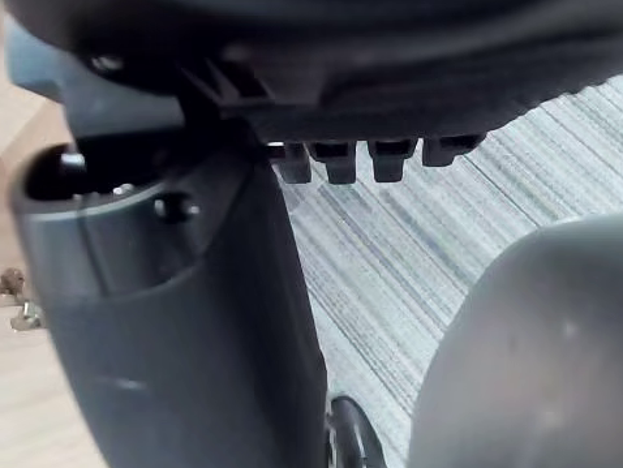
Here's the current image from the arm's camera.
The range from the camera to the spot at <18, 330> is 58 cm.
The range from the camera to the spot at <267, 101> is 6 cm.
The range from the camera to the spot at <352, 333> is 61 cm.
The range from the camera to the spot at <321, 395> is 9 cm.
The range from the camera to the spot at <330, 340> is 62 cm.
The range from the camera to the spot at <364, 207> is 62 cm.
